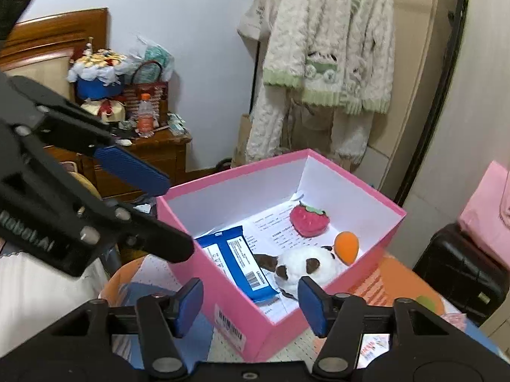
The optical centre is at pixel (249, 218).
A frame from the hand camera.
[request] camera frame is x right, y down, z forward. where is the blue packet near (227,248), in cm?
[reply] (-2.9, 3.6, 37.6)
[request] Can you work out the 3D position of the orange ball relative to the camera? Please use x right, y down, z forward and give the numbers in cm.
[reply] (15.0, 3.3, 41.3)
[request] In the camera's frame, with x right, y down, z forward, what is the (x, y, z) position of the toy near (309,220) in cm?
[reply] (9.5, -0.2, 43.9)
